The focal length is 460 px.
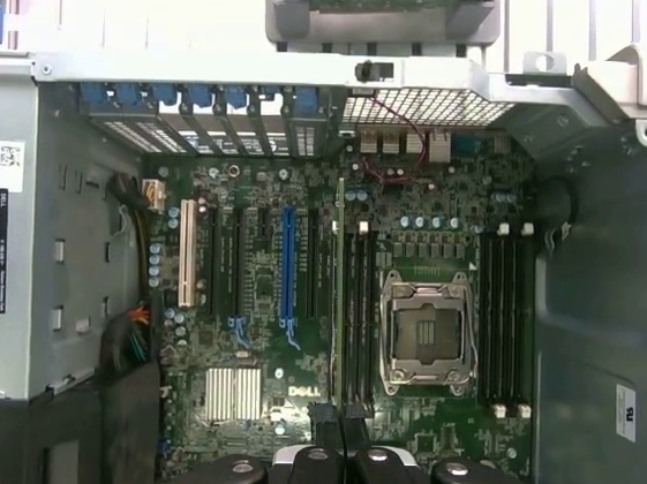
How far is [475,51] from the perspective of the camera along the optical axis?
0.41 m

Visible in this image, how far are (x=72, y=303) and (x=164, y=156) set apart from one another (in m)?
0.15

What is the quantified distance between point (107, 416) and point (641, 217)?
12.77 inches

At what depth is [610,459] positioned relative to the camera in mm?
277

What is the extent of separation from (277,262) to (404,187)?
12.3 centimetres

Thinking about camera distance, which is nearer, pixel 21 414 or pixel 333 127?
pixel 21 414

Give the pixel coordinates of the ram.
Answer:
(340,301)

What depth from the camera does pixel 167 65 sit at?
0.23m

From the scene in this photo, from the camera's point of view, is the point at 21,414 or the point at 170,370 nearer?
the point at 21,414

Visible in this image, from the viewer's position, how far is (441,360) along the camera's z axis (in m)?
0.38

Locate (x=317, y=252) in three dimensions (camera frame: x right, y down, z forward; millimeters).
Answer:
(-5, 9, 377)

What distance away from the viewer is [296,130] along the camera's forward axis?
295 mm

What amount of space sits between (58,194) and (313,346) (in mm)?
219

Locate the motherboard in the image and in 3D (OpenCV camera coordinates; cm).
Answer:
[260,314], at (-5.3, 6.0, 37.5)

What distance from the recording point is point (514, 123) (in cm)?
32.4

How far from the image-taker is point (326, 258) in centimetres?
37.9

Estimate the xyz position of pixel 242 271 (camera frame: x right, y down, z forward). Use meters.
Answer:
(-0.066, 0.024, 0.369)

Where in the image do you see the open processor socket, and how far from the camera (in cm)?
[426,333], 37.6 cm

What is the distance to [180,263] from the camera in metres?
0.36

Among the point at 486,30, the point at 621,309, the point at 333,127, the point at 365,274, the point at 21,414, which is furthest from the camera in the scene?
the point at 486,30
